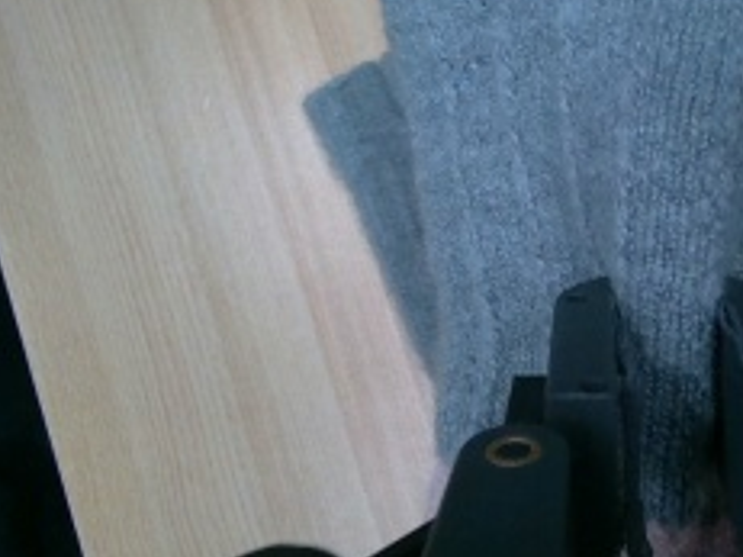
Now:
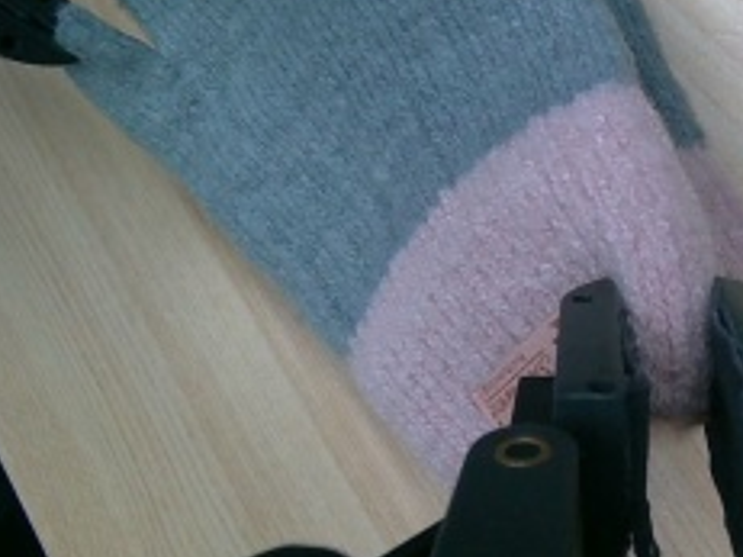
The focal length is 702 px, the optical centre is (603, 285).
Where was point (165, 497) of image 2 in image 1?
[191, 466]
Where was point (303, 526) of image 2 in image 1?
[318, 530]
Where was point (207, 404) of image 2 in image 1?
[250, 392]
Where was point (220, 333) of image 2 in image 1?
[277, 329]
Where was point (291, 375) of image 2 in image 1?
[337, 389]
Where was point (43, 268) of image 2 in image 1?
[112, 211]
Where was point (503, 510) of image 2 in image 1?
on the gripper
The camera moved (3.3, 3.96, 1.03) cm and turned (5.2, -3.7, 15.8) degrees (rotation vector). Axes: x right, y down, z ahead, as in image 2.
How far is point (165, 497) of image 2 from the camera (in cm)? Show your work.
Match in image 1: (191, 466)
Lens distortion: small
Without the rotation = (191, 466) rotated by (-5.2, 3.7, -15.8) degrees = (309, 629)
Disparity in x = 309 - 165 = 144 px
Pixels from centre = 309 - 603 = -294 px
Depth = (focal length * move right - pixels from centre * move ahead) / disparity = (702 * 3.3 - (-294) * 1.03) / 144 = (2316.6 - (-302.82)) / 144 = 2619.42 / 144 = 18.2 cm
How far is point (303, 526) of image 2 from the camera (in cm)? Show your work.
Match in image 1: (318, 530)
Lens distortion: small
Without the rotation = (318, 530) rotated by (-5.2, 3.7, -15.8) degrees = (445, 662)
Disparity in x = 445 - 303 = 142 px
Pixels from centre = 445 - 603 = -158 px
Depth = (focal length * move right - pixels from centre * move ahead) / disparity = (702 * 3.3 - (-158) * 1.03) / 142 = (2316.6 - (-162.74)) / 142 = 2479.34 / 142 = 17.5 cm
